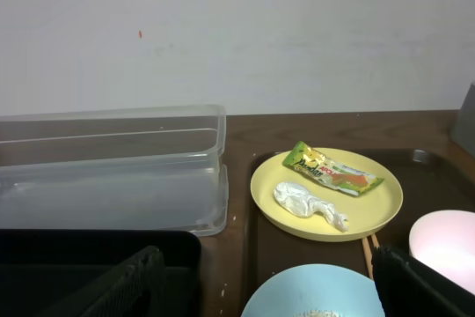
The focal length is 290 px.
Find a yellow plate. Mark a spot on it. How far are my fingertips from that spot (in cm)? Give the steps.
Where the fingertips would meet: at (264, 260), depth ≈ 9.5 cm
Yellow plate: at (371, 210), depth ≈ 34.5 cm
Ahead = object depth − fingertip depth = 34.5 − 9.5 = 25.0 cm
Right of the fingertips ≈ 12.7 cm
Down from the fingertips ≈ 2.7 cm
Distance = √(ahead² + right² + down²) = √(25.0² + 12.7² + 2.7²) = 28.2 cm
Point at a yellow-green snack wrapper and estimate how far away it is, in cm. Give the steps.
Position in the image: (338, 176)
Edges: (290, 153), (371, 190)
Size in the image = √((371 − 290)² + (190 − 153)²) = 89 px
Real size ≈ 12.3 cm
Depth = focal length × real size / size in the image = 290 × 12.3 / 89 = 40.1 cm
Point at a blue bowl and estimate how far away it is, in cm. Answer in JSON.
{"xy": [322, 287], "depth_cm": 25.3}
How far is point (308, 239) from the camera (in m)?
0.315
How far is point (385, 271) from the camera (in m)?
0.088
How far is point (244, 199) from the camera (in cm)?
37.4
